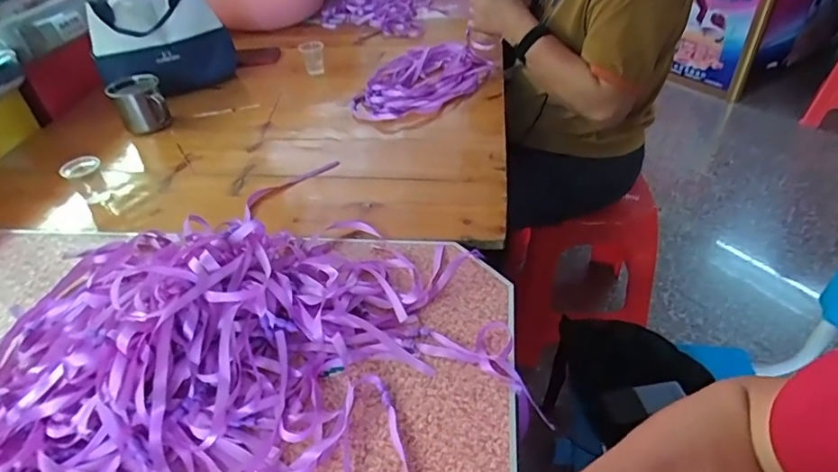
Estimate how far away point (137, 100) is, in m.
0.873
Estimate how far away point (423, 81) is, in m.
0.999
